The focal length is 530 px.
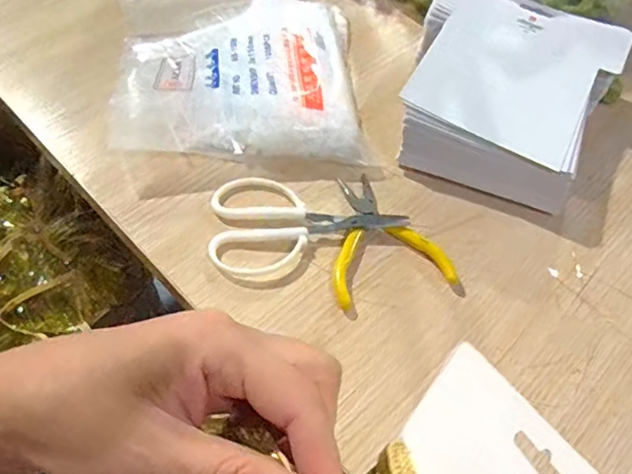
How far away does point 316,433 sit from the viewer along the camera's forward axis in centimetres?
17.8

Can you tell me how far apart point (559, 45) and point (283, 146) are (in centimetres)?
25.5

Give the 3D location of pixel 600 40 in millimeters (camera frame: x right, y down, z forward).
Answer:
(243, -168, 471)

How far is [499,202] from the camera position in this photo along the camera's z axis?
0.428m

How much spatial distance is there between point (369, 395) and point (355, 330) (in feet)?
0.146

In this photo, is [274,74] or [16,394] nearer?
[16,394]

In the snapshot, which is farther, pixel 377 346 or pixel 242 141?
pixel 242 141

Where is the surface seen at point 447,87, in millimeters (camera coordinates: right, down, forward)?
(104, -118, 429)

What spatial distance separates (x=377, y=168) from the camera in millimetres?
436

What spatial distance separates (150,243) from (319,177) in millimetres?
142

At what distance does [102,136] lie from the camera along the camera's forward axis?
42.5 centimetres

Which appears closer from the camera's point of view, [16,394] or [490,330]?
[16,394]

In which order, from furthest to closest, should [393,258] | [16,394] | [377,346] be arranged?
[393,258] > [377,346] > [16,394]

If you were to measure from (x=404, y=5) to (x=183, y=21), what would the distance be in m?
0.234

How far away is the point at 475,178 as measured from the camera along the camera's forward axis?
426mm

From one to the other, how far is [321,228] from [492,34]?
236mm

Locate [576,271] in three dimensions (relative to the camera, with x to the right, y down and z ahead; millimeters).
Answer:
(194, 26, 404)

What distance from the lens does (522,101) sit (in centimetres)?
43.3

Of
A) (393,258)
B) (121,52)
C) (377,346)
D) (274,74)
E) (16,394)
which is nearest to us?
(16,394)

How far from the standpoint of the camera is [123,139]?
0.423 m

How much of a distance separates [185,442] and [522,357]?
265 millimetres

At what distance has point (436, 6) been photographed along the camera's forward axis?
0.483 metres

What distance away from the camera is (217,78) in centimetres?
44.2
